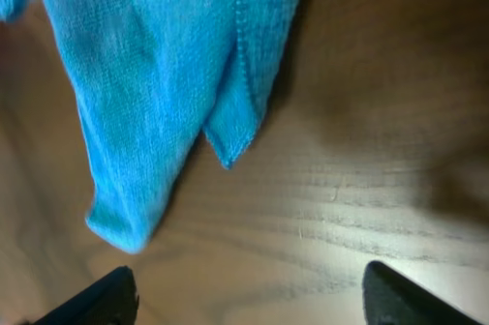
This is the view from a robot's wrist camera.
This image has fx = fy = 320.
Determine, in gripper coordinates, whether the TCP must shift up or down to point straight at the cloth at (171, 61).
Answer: The gripper should go up.
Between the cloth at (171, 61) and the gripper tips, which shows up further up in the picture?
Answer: In the picture, the cloth at (171, 61) appears further up.
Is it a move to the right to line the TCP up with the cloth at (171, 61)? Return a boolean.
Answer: false
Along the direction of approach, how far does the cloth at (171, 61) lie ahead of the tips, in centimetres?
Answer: Around 6.6 centimetres to go.
